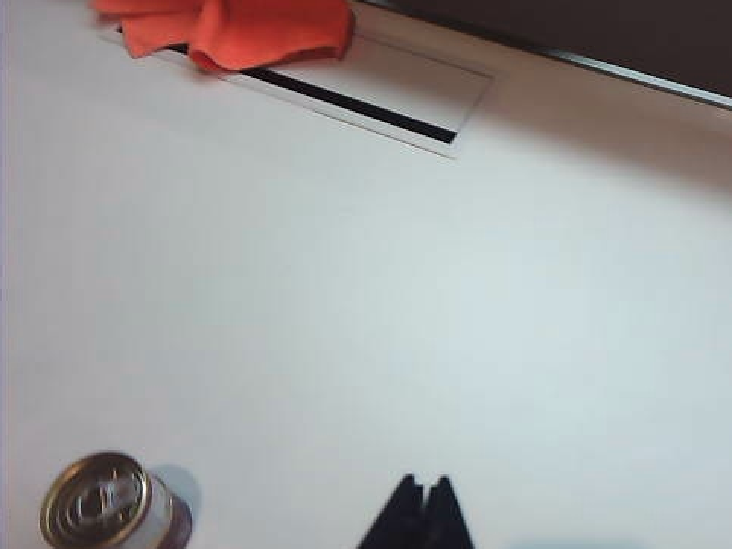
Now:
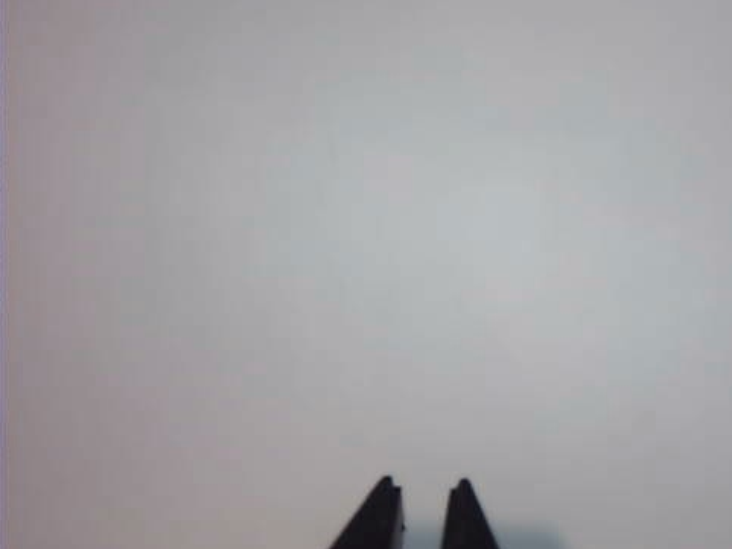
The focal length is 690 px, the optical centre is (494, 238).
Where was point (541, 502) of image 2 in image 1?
out of view
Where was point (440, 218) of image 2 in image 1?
out of view
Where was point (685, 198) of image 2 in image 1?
out of view
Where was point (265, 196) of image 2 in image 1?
out of view
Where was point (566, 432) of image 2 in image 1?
out of view
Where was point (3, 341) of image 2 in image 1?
out of view
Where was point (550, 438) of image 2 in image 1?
out of view
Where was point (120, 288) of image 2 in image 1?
out of view
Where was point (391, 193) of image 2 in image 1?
out of view
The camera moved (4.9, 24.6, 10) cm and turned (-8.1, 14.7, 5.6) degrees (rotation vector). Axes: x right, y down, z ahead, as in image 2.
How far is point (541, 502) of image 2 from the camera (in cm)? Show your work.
Same point in image 1: out of view, so can't triangulate
Estimated depth: about 25.6 cm
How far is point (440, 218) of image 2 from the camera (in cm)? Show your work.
Same point in image 1: out of view, so can't triangulate
Estimated depth: about 30.4 cm
